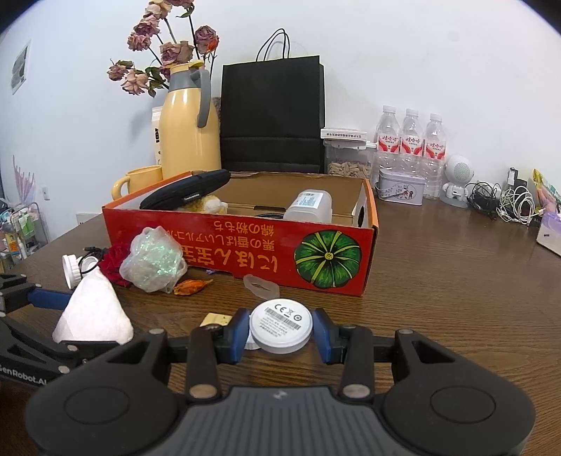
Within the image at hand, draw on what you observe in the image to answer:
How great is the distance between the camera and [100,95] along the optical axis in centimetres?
73.6

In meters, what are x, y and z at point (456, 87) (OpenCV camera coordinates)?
(0.469, -0.444, 0.474)

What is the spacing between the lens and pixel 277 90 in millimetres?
524

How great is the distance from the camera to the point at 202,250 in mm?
262

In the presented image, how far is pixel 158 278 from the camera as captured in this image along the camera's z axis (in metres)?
0.226

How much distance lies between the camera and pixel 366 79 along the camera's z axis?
1.789 feet

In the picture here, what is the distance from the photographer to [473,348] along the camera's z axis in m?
0.167

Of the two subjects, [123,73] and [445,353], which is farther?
[123,73]

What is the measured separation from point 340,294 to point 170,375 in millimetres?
166

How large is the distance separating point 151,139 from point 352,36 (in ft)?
2.387

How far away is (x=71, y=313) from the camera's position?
0.169 metres

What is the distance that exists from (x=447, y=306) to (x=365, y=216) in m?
0.135

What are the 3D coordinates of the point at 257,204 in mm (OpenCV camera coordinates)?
(-43, -88, 469)

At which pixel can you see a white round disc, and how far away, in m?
[281, 324], 0.141 m

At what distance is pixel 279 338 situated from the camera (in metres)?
0.133

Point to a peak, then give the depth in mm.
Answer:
(95,309), 176 mm

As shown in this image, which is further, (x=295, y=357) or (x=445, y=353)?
(x=295, y=357)

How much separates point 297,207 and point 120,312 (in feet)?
0.648

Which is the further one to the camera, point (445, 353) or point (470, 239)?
point (470, 239)
